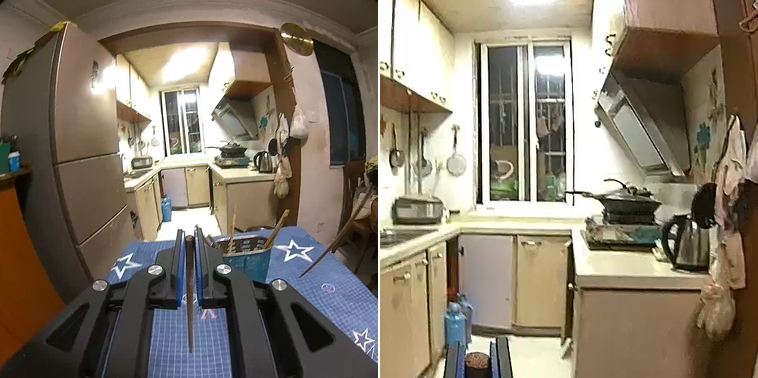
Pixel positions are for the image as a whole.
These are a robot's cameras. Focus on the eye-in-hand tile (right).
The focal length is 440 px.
**Question:** Estimate the true distance between pixel (416, 133) and pixel (634, 121). A rough figure will do. Say it as you would aloud.
**Answer:** Six feet

**Question:** How far is pixel (634, 121) from me, looking through this camera? A rough figure will do. Say it as you would aloud.
**Answer:** Eight feet

**Question:** I want to know how far pixel (488, 305) is from the camera. A rough figure will do. Say it as you would aloud.
**Answer:** Ten feet

**Question:** Of pixel (601, 290) and pixel (594, 31), which lies nearer to the camera?
**Answer:** Pixel (601, 290)

